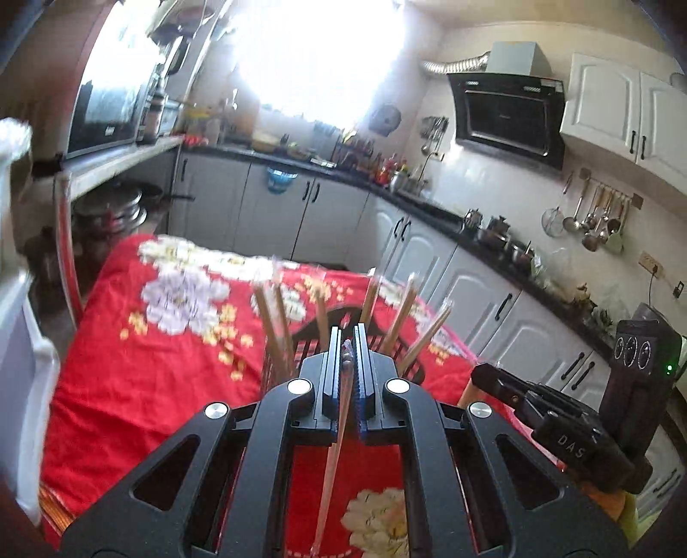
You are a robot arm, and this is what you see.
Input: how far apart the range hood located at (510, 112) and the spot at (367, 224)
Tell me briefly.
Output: roughly 1.3 meters
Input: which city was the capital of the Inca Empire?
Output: Cusco
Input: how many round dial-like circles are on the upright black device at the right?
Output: There are three.
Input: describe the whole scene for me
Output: A black gripper is holding a thin wrapped stick over a table with a red floral cloth, in front of a dark basket with more wrapped sticks in it. Behind it is a kitchen with white cabinets, a dark countertop and a black range hood. Bright light comes from a window at the back, and utensils hang on the right wall.
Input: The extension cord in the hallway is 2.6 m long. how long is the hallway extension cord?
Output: 2.6 m
